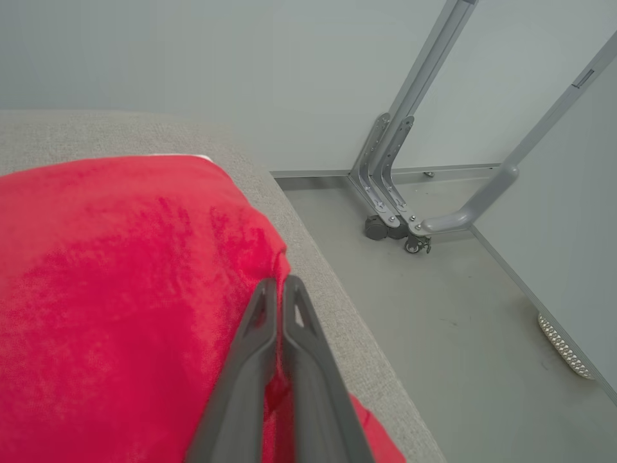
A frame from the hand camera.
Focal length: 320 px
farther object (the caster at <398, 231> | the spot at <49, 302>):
the caster at <398, 231>
